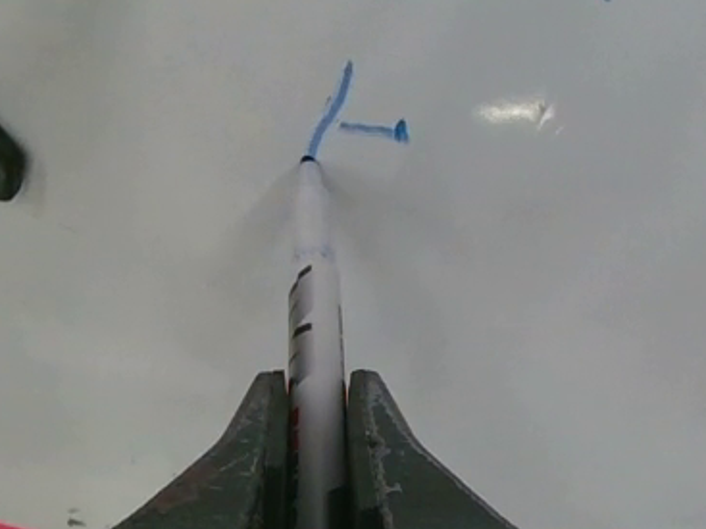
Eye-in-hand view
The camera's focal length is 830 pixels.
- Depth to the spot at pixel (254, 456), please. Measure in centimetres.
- Maybe 9.6 centimetres.
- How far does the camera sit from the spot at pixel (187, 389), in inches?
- It's 9.2 inches away.
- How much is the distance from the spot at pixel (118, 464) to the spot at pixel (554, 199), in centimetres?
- About 16.3 centimetres, straight-line.
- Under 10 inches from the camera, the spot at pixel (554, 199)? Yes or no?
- Yes
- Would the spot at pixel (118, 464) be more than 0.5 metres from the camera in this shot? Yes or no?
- No
